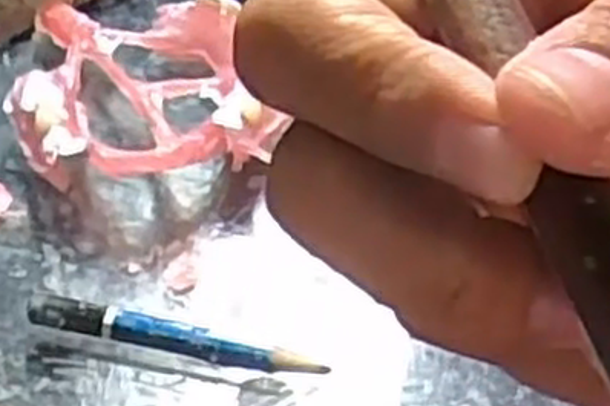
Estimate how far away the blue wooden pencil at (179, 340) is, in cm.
24.7
